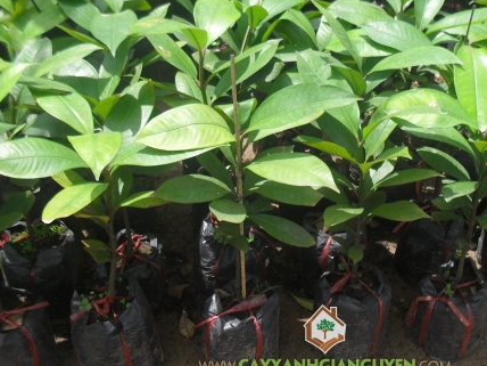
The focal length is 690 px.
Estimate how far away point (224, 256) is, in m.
1.348
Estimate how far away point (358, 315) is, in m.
1.217
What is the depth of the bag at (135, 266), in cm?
138.9
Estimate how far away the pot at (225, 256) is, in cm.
141.3
